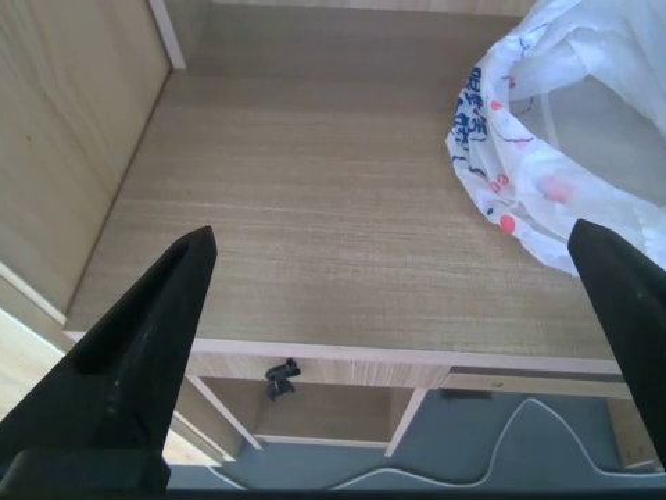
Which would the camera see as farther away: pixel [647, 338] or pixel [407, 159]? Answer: pixel [407, 159]
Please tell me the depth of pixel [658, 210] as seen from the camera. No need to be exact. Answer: 12 in
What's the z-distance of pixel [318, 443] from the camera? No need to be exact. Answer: 35 in
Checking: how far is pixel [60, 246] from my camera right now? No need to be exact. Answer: 14 in
